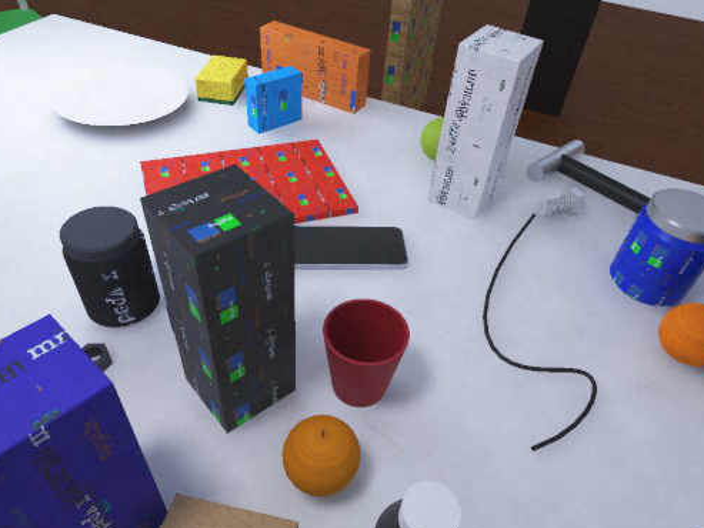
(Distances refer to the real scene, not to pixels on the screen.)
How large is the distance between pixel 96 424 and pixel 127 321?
24.4 cm

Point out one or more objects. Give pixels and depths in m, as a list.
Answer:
- box [227, 288]: 0.345 m
- jar [669, 246]: 0.538 m
- cup [363, 341]: 0.490 m

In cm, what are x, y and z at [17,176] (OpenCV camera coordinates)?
(-41.8, -10.9, 68.6)

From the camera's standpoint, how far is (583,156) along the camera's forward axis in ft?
2.69

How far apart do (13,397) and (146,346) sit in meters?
0.24

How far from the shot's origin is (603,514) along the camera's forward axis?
41.6cm

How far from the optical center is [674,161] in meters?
2.51

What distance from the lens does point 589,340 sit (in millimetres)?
549

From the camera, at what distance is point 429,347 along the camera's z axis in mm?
528

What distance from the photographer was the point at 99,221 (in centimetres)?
47.8

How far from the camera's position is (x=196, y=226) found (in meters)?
0.33

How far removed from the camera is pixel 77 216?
1.582 ft

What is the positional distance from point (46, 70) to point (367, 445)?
82.7 cm

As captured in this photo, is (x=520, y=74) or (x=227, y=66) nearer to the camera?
(x=520, y=74)

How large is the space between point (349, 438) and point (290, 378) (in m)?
0.09

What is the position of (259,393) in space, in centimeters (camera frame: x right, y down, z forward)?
(-7.6, 10.7, 44.2)
